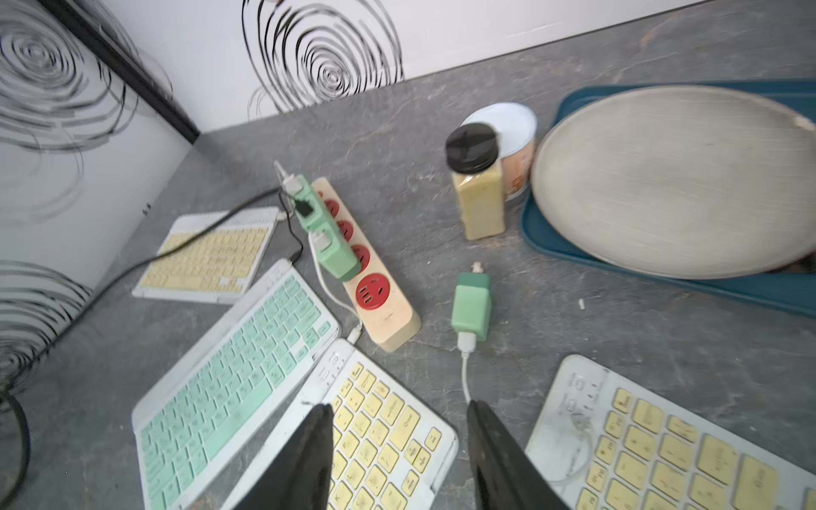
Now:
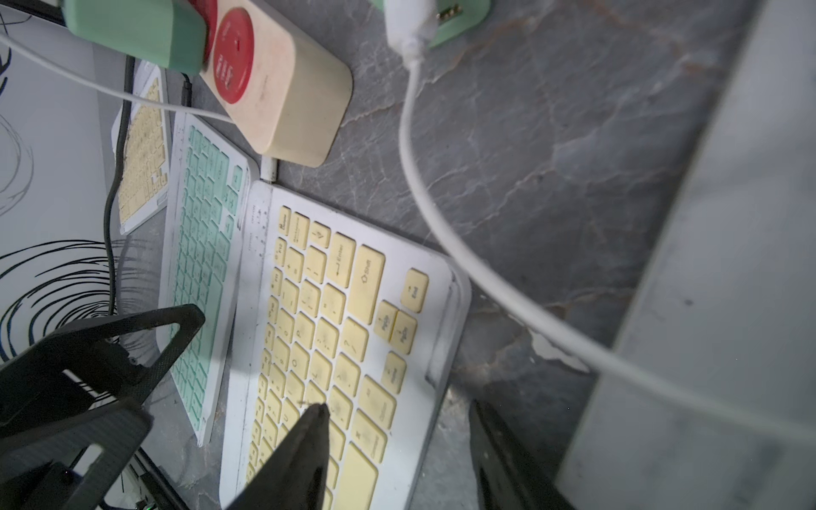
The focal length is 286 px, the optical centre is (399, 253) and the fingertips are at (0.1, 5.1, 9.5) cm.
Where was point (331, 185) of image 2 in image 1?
[393, 365]
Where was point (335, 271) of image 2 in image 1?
[387, 414]
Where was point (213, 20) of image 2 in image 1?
[364, 265]
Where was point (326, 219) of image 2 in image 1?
[388, 383]
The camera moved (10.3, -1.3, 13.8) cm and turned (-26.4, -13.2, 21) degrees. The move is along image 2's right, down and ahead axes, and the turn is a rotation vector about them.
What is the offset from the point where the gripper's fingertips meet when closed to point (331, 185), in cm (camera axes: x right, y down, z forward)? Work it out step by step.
In image 1: (393, 365)
Lens distortion: small
Corrected for the turn = (393, 365) rotated by (26.4, 13.2, -21) degrees = (474, 214)
Parallax in x = 474 − 331 = 143 px
Pixels from centre = 474 − 399 = 75 px
Depth = (focal length × move right − pixels from centre × move ahead) ÷ parallax = (286 × 10.3 − 75 × 13.8) ÷ 143 = (2945.8 − 1035) ÷ 143 = 1910.8 ÷ 143 = 13.4 cm
Right of the camera ≈ -3.2 cm
Down from the camera ≈ -3.0 cm
Offset = (right, down, depth) − fingertips = (-3.2, -3.0, 13.4) − (0.1, 5.1, 9.5) = (-3.3, -8.1, 3.9) cm
Is that point where the fingertips would close? no
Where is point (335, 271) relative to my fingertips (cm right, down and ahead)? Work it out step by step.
In image 1: (387, 414)
Lens distortion: small
Corrected for the turn = (387, 414) rotated by (26.4, 13.2, -21) degrees = (481, 255)
Parallax in x = 481 − 335 = 146 px
Pixels from centre = 481 − 399 = 82 px
Depth = (focal length × move right − pixels from centre × move ahead) ÷ parallax = (286 × 10.3 − 82 × 13.8) ÷ 146 = (2945.8 − 1131.6) ÷ 146 = 1814.2 ÷ 146 = 12.4 cm
Right of the camera = (x − centre x) × depth ÷ focal length = (335 − 399) × 12.4 ÷ 286 = -2.8 cm
Down from the camera = (y − centre y) × depth ÷ focal length = (271 − 253) × 12.4 ÷ 286 = 0.8 cm
Offset = (right, down, depth) − fingertips = (-2.8, 0.8, 12.4) − (0.1, 5.1, 9.5) = (-2.9, -4.3, 2.9) cm
Is that point where the fingertips would close? no
